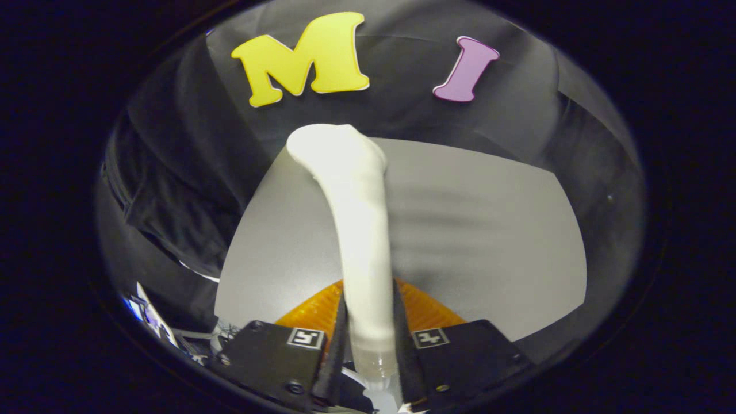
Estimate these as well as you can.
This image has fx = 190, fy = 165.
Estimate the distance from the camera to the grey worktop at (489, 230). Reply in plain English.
Roughly 167mm from the viewpoint.
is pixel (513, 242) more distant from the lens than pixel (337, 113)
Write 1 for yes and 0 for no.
0
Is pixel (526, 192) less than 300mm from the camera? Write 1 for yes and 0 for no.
1
